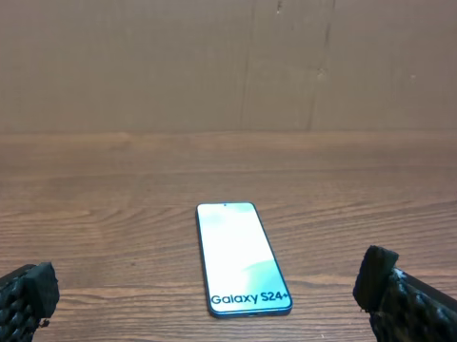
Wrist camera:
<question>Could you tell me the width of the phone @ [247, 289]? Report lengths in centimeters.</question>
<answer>7.5</answer>
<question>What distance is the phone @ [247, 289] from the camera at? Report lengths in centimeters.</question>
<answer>29.0</answer>
